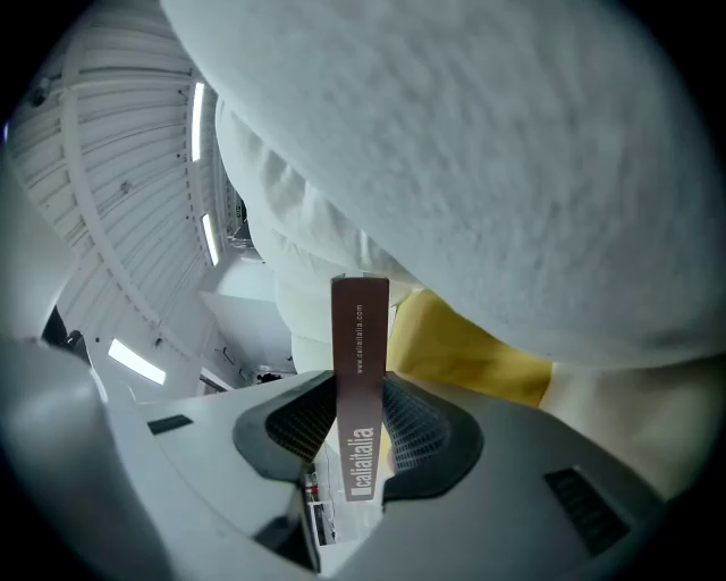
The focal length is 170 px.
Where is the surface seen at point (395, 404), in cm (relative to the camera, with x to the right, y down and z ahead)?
(1.8, 6.4, 8.2)

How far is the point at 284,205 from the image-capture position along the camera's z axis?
14.0 cm

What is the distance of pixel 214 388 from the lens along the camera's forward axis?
13.325 feet

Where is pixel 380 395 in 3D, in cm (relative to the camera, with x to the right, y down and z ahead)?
(1.2, 6.6, 9.5)

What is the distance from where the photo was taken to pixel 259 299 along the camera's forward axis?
3498 millimetres

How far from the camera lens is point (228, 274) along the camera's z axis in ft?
11.670

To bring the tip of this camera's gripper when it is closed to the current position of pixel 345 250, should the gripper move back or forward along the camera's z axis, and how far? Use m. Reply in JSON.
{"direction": "forward", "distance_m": 0.069}

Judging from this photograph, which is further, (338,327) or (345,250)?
(345,250)

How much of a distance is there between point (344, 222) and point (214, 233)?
4887mm

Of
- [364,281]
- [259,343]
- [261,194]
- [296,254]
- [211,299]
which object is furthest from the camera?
[259,343]

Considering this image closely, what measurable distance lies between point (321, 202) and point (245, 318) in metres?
4.762

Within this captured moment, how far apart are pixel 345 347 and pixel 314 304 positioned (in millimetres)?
330

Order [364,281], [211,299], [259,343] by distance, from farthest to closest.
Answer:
1. [259,343]
2. [211,299]
3. [364,281]

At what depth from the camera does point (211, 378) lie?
371.1 centimetres

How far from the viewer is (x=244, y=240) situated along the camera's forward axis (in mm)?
1619

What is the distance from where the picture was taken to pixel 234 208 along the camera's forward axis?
12.627 feet

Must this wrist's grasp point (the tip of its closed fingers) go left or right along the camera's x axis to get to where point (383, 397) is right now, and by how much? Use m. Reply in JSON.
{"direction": "right", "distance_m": 0.021}

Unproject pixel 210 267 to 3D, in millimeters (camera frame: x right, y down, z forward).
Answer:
(-3776, -517, 3465)

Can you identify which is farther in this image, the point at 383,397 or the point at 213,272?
the point at 213,272

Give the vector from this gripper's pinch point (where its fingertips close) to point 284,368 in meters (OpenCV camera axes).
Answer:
(-2.946, 3.010, 5.779)

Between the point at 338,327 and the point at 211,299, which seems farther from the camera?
the point at 211,299

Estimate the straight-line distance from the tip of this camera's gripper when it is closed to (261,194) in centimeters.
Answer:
16.9

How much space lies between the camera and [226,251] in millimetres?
3909

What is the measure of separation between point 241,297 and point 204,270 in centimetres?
126.1

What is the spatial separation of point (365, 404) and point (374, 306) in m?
0.062

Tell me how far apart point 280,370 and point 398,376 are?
7368 mm

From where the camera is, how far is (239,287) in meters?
3.472
